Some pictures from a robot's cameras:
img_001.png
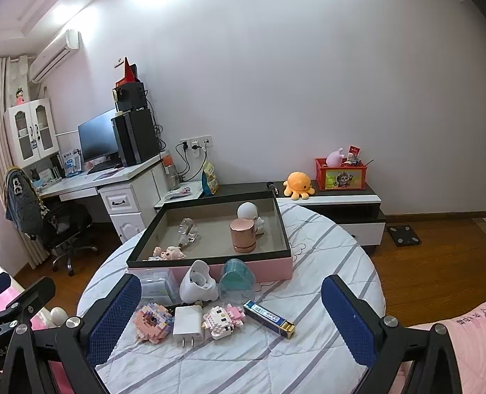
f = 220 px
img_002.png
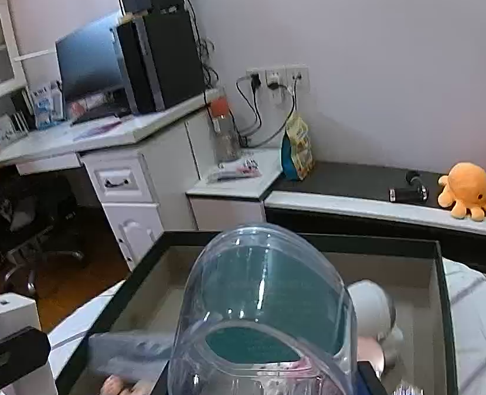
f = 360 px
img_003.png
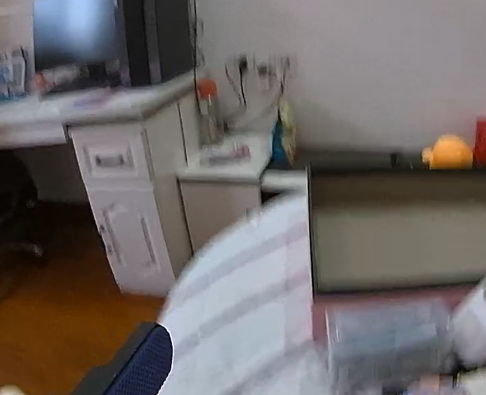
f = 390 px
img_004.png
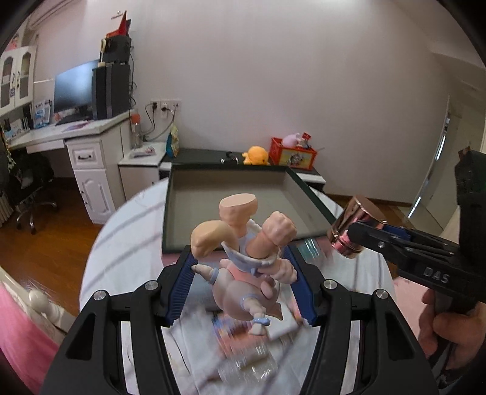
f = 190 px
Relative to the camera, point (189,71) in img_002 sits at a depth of 1346 mm.
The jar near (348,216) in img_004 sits 158 mm from the camera.
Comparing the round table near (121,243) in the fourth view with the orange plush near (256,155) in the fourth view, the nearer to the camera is the round table.
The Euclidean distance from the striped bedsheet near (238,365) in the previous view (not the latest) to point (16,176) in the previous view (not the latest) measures 1733 mm.
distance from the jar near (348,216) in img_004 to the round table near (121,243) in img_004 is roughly 313 mm
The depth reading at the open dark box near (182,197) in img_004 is 373 mm.
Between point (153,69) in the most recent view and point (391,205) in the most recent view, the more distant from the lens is point (391,205) in the most recent view.
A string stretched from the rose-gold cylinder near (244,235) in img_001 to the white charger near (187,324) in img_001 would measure 188 mm.
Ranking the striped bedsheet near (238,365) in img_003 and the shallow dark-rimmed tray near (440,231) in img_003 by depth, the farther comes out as the shallow dark-rimmed tray.
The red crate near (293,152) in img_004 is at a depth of 1307 mm.
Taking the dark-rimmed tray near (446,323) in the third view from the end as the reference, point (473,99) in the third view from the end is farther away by 829 mm.
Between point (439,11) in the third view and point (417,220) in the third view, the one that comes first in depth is point (417,220) in the third view.
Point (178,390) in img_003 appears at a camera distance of 270 mm.
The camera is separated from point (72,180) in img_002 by 2270 mm.
